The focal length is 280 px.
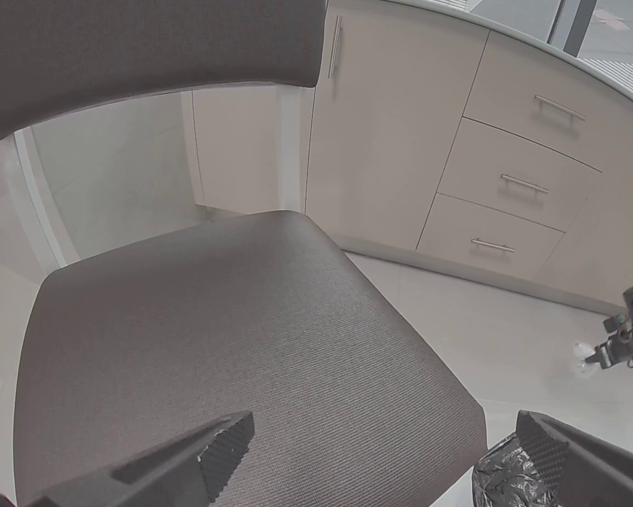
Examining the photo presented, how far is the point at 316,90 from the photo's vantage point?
69.4cm

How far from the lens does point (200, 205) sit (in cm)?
106.2

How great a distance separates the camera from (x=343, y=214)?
894mm

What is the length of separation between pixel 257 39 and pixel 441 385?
384 mm

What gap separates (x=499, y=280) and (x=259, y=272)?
0.973 meters

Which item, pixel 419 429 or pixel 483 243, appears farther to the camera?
pixel 483 243

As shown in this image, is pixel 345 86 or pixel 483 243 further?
pixel 483 243

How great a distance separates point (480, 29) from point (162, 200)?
0.971m

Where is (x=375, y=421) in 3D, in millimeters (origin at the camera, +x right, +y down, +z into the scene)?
(37, 116, 172)

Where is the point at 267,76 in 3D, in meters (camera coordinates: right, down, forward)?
(-0.063, -0.201, 0.303)

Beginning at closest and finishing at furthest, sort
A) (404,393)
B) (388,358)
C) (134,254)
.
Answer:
(404,393), (388,358), (134,254)

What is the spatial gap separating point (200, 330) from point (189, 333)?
0.010 m

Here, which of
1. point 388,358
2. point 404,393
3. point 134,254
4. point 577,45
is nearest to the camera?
point 404,393

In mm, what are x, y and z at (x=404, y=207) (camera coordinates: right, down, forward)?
(259, -140, 814)

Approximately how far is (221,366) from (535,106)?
81.5cm

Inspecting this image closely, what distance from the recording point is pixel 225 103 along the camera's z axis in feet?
2.550

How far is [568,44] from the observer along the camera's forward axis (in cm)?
64.2

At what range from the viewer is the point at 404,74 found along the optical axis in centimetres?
60.2

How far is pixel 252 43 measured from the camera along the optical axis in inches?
10.71

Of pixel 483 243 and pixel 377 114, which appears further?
pixel 483 243

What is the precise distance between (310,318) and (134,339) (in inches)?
6.07

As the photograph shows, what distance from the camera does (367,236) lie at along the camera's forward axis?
3.012 ft

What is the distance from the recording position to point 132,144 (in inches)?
26.97
